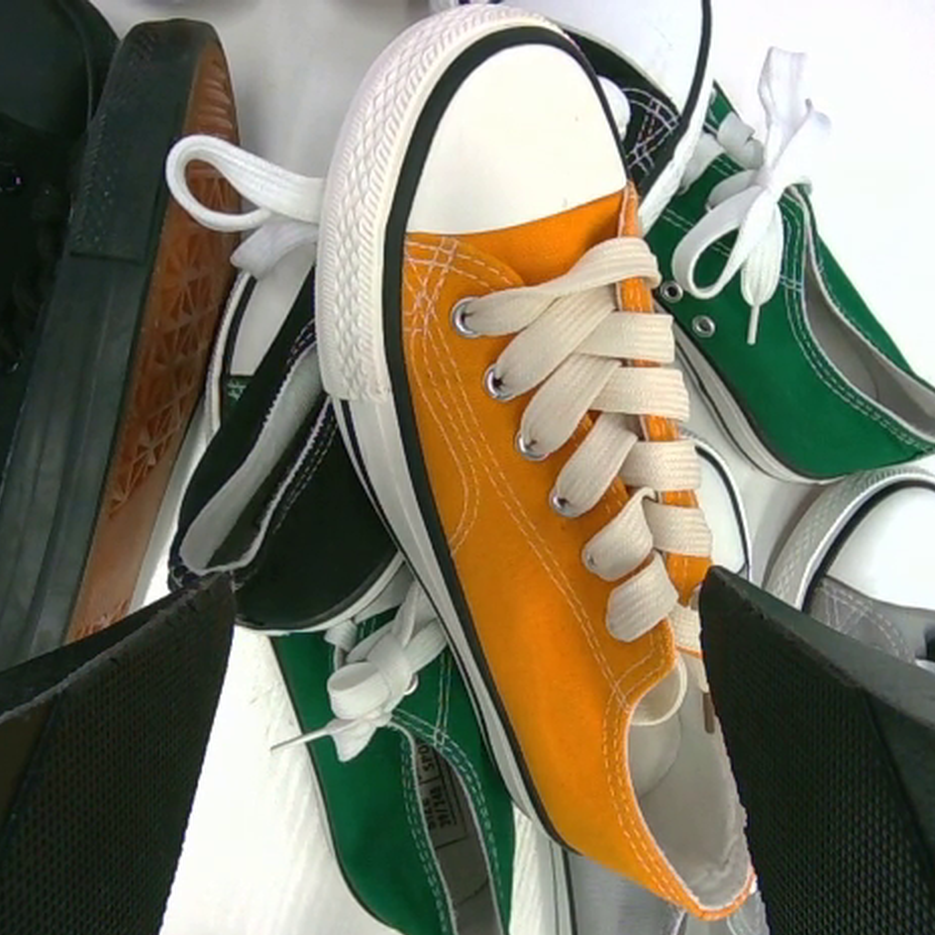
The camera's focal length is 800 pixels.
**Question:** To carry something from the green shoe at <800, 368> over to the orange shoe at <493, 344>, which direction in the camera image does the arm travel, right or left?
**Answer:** left

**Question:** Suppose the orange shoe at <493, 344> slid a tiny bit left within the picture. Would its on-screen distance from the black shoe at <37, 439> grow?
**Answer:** no

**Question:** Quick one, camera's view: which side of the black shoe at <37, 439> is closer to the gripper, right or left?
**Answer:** right

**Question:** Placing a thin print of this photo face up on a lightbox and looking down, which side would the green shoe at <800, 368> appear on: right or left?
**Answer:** right

